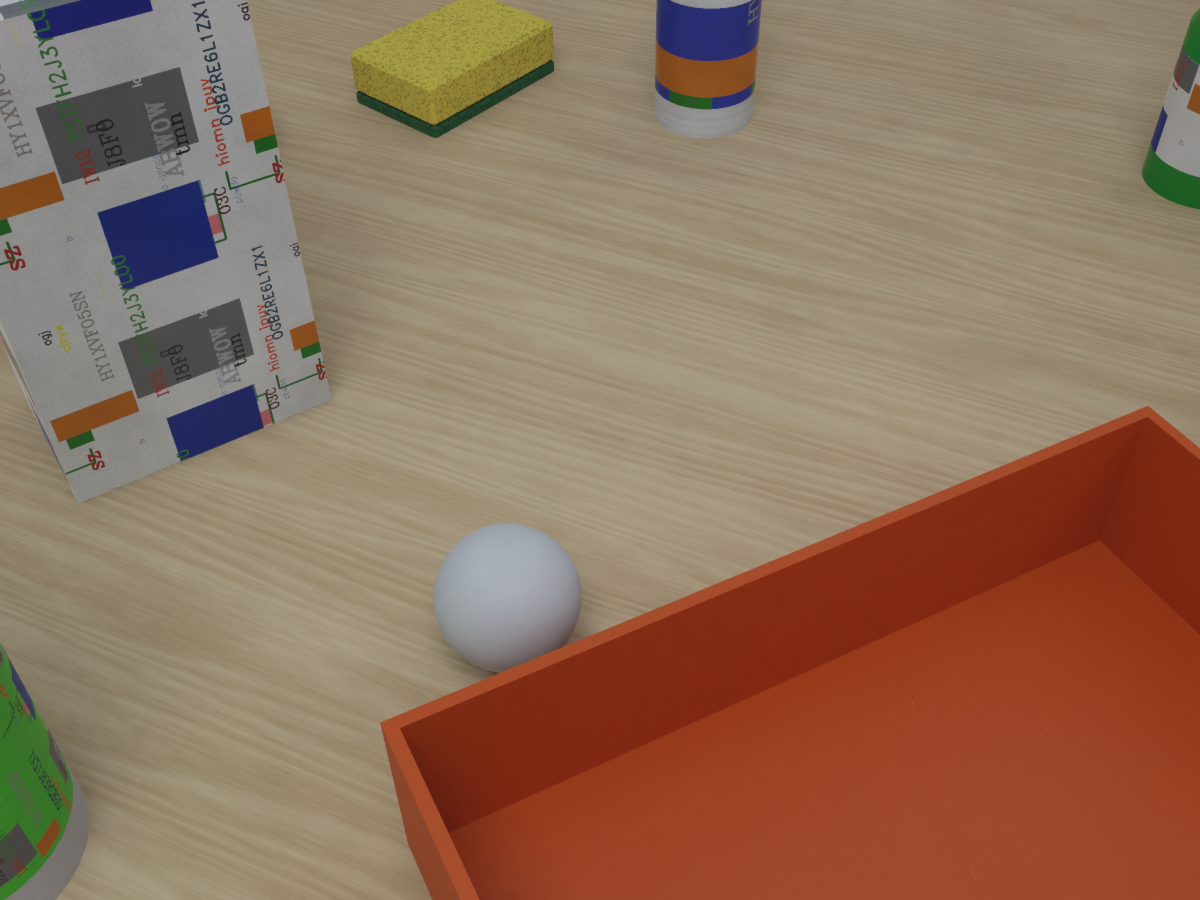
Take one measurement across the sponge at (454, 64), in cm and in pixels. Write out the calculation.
True size ~ 9.6 cm
Edge pixels: (369, 106), (545, 20)
Size in pixels = sqrt((545 - 369)**2 + (106 - 20)**2) = 196 px
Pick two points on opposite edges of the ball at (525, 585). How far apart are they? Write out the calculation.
True size ~ 4.2 cm
Edge pixels: (437, 622), (574, 566)
Size in pixels = sqrt((574 - 437)**2 + (622 - 566)**2) = 148 px
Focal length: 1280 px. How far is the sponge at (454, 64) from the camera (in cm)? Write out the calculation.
Distance from the camera = focal length * true size / size in pixels = 1280 * 9.6 / 196 = 62.7 cm
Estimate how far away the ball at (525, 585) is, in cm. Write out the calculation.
Distance from the camera = focal length * true size / size in pixels = 1280 * 4.2 / 148 = 36.3 cm
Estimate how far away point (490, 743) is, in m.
0.322
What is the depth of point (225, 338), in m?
0.425
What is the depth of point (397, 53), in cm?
60.3
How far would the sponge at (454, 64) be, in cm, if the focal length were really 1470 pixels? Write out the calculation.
Distance from the camera = focal length * true size / size in pixels = 1470 * 9.6 / 196 = 72.0 cm
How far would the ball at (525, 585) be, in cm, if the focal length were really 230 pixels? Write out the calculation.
Distance from the camera = focal length * true size / size in pixels = 230 * 4.2 / 148 = 6.5 cm
